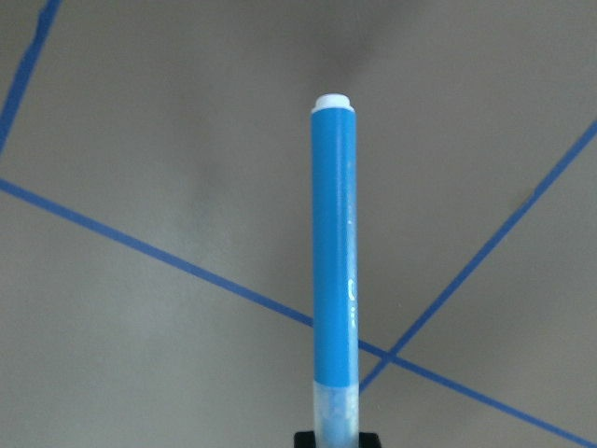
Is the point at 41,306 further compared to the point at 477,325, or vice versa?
the point at 477,325

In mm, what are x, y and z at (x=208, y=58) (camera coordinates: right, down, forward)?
(-66, -120, 314)

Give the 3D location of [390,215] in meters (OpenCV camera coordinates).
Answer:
(0.081, -0.006, 0.380)

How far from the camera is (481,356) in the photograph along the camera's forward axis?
1.508ft

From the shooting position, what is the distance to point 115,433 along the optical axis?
471 millimetres

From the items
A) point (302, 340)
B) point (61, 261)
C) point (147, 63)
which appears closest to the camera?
point (147, 63)

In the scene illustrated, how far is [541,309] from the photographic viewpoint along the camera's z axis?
1.437 feet

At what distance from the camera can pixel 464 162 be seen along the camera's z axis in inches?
14.36

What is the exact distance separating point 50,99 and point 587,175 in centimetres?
44.4

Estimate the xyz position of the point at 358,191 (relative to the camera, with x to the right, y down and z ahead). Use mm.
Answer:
(51, -26, 368)

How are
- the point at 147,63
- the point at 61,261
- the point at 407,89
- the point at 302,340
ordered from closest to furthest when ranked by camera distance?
the point at 147,63 < the point at 407,89 < the point at 61,261 < the point at 302,340

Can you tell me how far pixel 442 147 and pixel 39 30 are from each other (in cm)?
31.4

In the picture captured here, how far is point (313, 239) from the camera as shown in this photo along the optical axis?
0.157 meters

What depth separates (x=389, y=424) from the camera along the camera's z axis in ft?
1.630

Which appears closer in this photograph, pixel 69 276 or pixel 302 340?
pixel 69 276

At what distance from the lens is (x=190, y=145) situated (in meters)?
0.340

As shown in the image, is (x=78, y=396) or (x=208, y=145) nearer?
(x=208, y=145)

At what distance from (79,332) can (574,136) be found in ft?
1.570

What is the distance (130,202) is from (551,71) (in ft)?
1.160

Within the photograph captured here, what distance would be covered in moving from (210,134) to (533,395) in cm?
45.7

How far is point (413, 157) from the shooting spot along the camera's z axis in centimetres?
35.9

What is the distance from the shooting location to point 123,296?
0.397 m

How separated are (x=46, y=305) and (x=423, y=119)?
0.373 m
